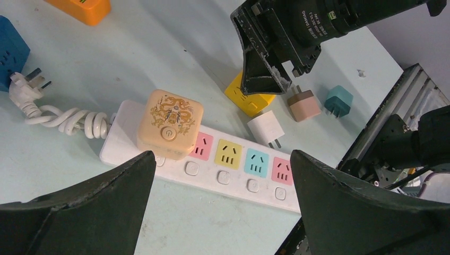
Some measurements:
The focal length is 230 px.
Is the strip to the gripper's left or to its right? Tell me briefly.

Right, that's it.

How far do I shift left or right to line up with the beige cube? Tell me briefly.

5.2 cm to the left, roughly.

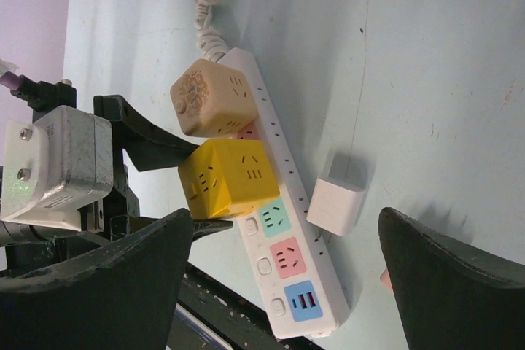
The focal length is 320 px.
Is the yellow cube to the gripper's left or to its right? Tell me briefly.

Left, that's it.

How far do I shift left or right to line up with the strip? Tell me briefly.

1.0 cm to the right, roughly.

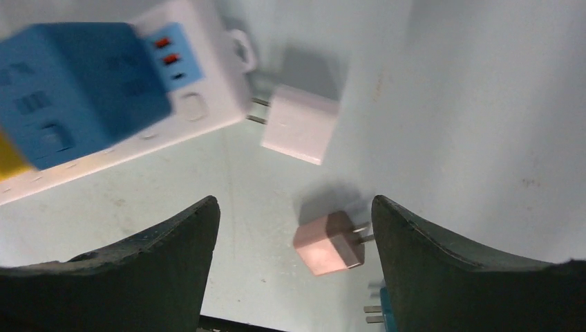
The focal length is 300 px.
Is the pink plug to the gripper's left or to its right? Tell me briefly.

Right, that's it.

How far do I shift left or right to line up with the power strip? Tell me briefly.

5.9 cm to the left, roughly.

